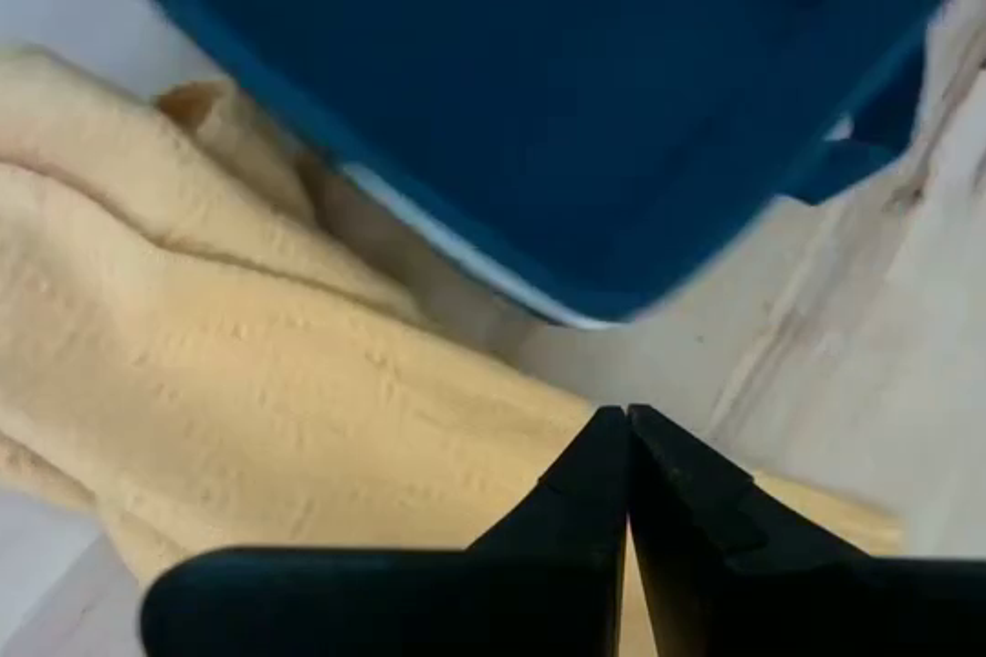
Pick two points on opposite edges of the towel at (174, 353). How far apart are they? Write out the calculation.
Actual size ≈ 14.4 cm
Edges: (45, 498), (309, 203)
Size in pixels = √((309 - 45)² + (498 - 203)²) = 396 px
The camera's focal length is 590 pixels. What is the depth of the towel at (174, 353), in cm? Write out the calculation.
Distance = focal length × actual size / size in pixels = 590 × 14.4 / 396 = 21.5 cm
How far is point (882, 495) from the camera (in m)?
0.289
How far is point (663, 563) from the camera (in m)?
0.076
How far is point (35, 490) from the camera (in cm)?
20.8
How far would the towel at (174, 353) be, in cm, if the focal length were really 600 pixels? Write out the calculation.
Distance = focal length × actual size / size in pixels = 600 × 14.4 / 396 = 21.8 cm
